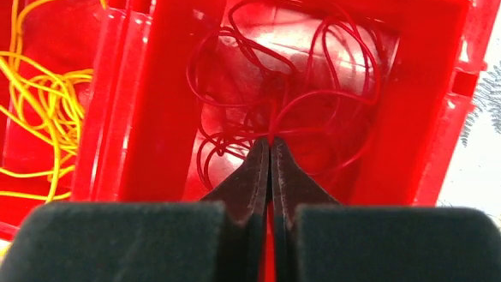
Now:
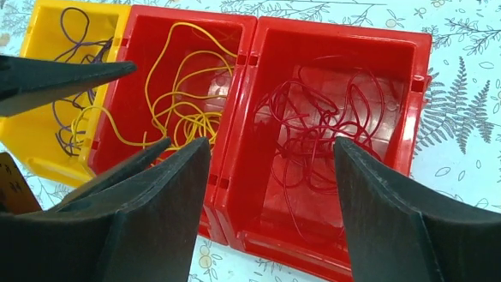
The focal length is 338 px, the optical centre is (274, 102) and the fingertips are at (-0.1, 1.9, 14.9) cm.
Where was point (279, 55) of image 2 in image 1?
out of view
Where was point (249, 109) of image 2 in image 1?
[139, 96]
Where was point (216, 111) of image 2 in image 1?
[87, 70]
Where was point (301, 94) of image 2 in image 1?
[237, 51]
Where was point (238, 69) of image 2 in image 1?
[112, 17]
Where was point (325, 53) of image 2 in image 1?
out of view
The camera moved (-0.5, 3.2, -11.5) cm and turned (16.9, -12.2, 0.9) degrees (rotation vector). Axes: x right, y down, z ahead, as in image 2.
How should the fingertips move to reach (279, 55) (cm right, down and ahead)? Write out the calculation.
Match in image 1: out of view, so can't triangulate
Estimated depth ≈ 26.5 cm
Right of the camera = (x - centre x) × depth / focal length = (279 - 274) × 26.5 / 338 = 0.4 cm
Down from the camera = (y - centre y) × depth / focal length = (55 - 102) × 26.5 / 338 = -3.7 cm
From the fingertips = (right, down, depth) - fingertips = (0.4, -3.7, 26.5) - (-0.1, 1.9, 14.9) = (0.5, -5.6, 11.6) cm
Between the fingers? no
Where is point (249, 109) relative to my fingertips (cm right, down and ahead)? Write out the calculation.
Match in image 1: (139, 96)
Lens distortion: small
Corrected for the turn = (139, 96) rotated by (-16.9, 12.2, -0.9) degrees = (215, 197)
Shift in y = 197 - 109 = 88 px
Pixels from centre = 197 - 102 = 95 px
Depth = (focal length × move down - pixels from centre × move ahead) / shift = (338 × 3.2 - 95 × (-11.5)) / 88 = (1081.6 - (-1092.5)) / 88 = 2174.1 / 88 = 24.7 cm
Right of the camera = (x - centre x) × depth / focal length = (249 - 274) × 24.7 / 338 = -1.8 cm
Down from the camera = (y - centre y) × depth / focal length = (109 - 102) × 24.7 / 338 = 0.5 cm
From the fingertips = (right, down, depth) - fingertips = (-1.8, 0.5, 24.7) - (-0.1, 1.9, 14.9) = (-1.7, -1.4, 9.8) cm
Between the fingers? no
